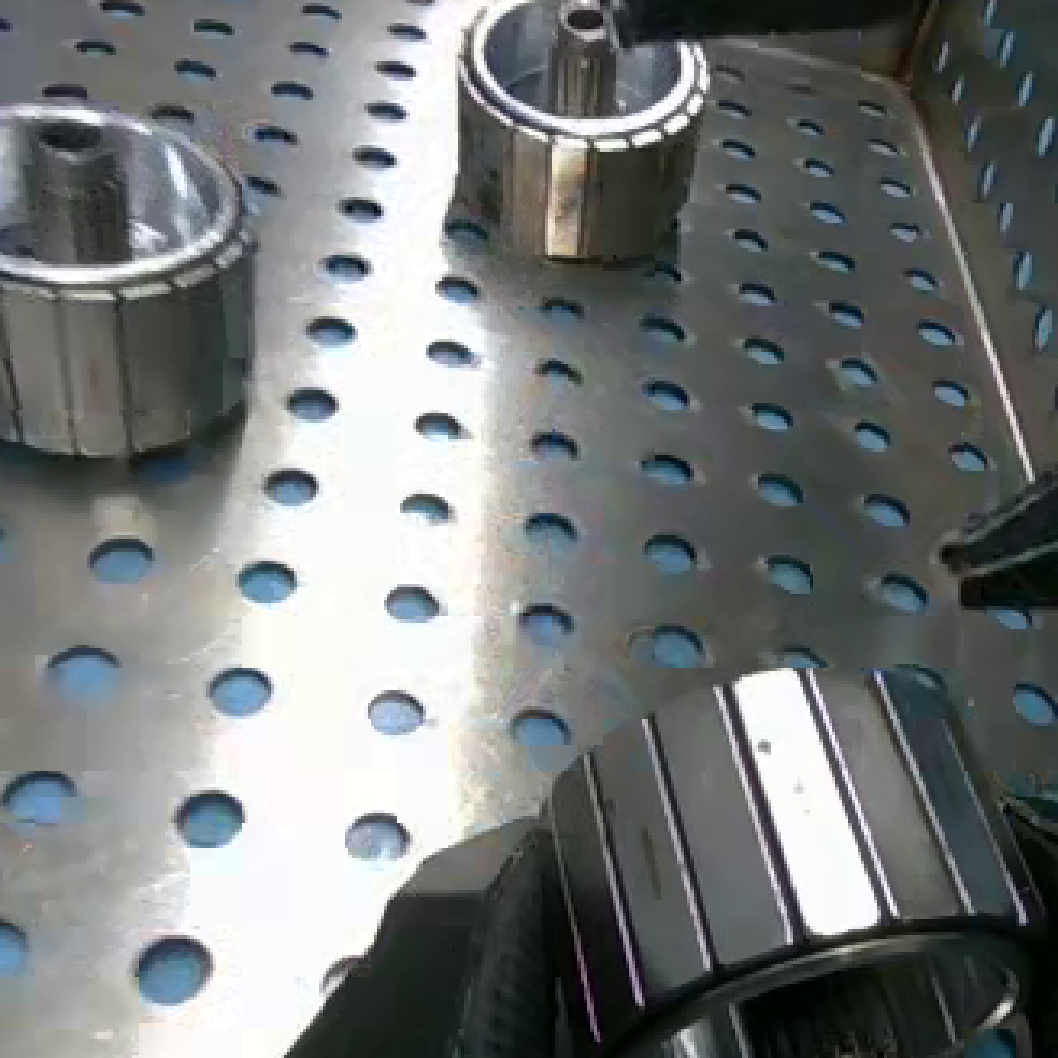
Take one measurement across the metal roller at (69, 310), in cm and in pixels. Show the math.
Physical size ~ 3.8 cm
Endpoints: (69, 108), (69, 453)
Size in pixels = 453 - 108 = 345 px
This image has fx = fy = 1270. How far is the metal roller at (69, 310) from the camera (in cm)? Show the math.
Distance from the camera = focal length * physical size / size in pixels = 1270 * 3.8 / 345 = 14.0 cm
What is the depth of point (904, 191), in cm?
23.8
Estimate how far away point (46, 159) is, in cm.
13.5
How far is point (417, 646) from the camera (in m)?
0.142
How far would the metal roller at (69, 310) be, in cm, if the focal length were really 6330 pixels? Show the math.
Distance from the camera = focal length * physical size / size in pixels = 6330 * 3.8 / 345 = 69.7 cm
